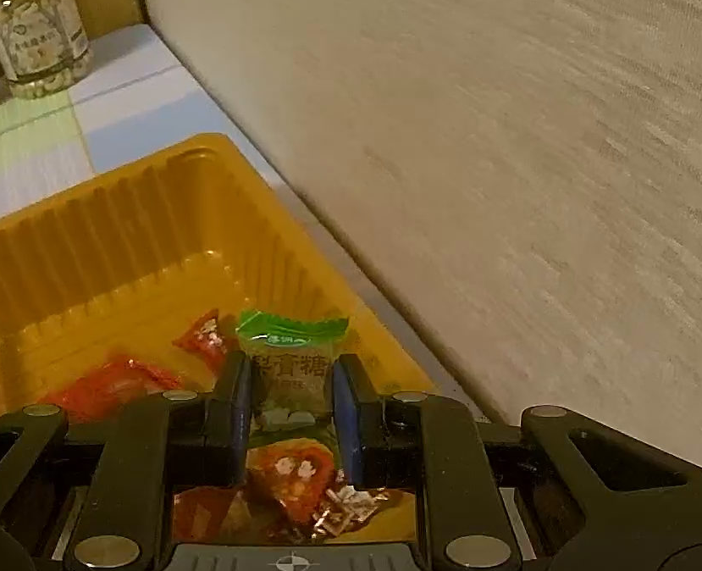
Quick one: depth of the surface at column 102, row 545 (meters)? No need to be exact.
0.06 m
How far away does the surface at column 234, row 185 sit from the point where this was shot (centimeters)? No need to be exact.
34 cm
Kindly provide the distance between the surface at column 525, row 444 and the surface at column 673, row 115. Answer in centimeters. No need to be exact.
9 cm
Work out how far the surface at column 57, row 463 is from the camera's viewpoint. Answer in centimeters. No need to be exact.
8 cm
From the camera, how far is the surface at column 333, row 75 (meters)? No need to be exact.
0.30 m
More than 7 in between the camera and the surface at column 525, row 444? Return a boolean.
false
